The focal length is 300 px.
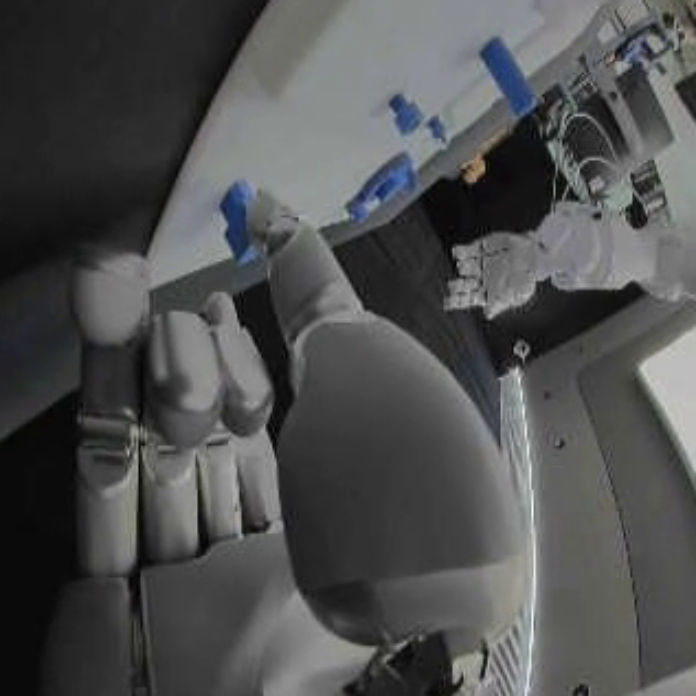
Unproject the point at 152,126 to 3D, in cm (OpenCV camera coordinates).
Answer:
(-5.8, -5.7, 6.9)

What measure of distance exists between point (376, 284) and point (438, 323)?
68.0 centimetres

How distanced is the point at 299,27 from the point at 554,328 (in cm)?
335.1

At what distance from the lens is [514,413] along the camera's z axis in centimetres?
250.7

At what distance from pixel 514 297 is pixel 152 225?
442 mm

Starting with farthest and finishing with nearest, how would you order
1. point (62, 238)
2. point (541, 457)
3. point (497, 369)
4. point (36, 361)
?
point (497, 369), point (541, 457), point (36, 361), point (62, 238)

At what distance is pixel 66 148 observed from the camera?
0.05m

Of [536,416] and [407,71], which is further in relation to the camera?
[536,416]

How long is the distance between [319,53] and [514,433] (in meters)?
2.76

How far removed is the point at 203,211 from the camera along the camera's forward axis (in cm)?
12.3

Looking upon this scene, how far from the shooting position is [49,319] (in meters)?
0.09

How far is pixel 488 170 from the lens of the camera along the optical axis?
2.42 m

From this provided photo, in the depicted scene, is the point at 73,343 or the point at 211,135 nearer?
the point at 211,135

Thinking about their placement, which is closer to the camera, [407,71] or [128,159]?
[128,159]

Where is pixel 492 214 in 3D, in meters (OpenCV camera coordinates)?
(1.384, -0.988, 2.552)

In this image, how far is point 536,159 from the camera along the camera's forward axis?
85.49 inches

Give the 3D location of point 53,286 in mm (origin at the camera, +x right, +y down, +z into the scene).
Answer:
(-120, -22, 81)

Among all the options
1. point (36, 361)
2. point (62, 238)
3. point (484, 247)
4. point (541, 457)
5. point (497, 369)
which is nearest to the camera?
point (62, 238)

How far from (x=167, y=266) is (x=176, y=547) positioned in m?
0.12

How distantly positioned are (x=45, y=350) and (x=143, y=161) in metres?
0.11

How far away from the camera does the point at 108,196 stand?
0.07 meters

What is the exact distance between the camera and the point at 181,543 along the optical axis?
0.252 ft

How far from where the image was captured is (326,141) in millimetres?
146
